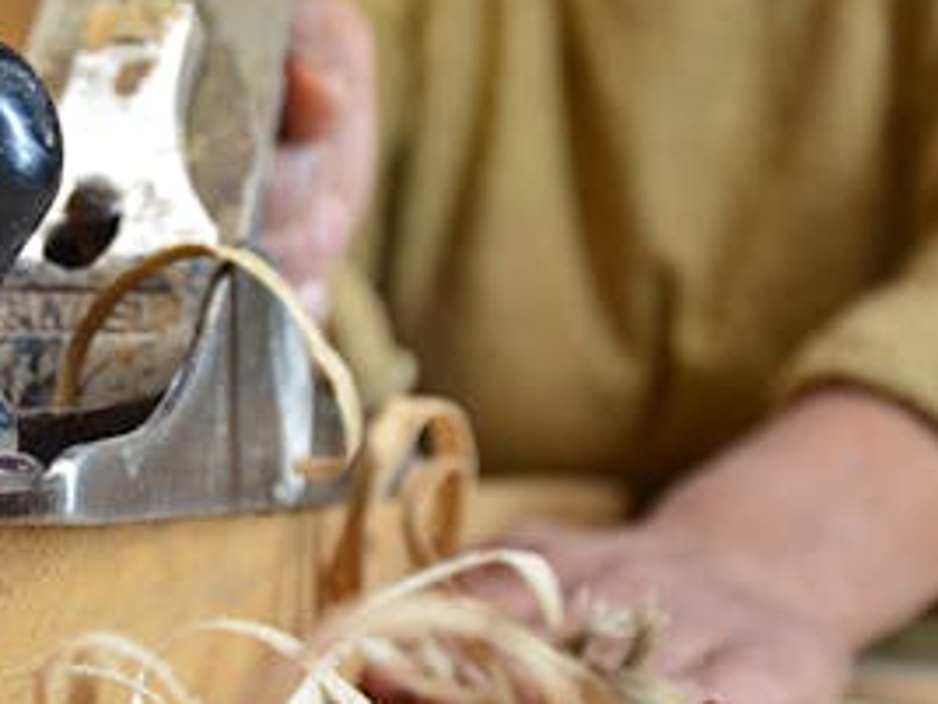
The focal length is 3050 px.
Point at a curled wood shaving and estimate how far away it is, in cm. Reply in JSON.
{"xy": [274, 288], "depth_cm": 54.6}
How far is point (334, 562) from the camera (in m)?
0.598
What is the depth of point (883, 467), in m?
0.715
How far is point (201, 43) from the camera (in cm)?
61.5
